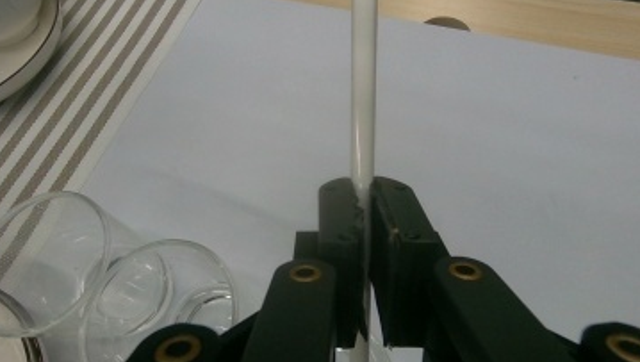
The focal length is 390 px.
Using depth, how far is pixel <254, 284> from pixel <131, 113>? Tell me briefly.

Close to 19.2 centimeters.

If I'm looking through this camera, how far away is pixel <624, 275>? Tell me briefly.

Roughly 23.5 centimeters from the viewpoint.

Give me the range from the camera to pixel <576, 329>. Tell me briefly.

Somewhere near 22.5 centimeters.

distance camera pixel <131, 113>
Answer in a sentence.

It's roughly 33.8 centimeters from the lens.

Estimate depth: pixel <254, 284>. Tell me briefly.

26.0 centimeters.

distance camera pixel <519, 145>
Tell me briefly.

28.2 centimeters, roughly.

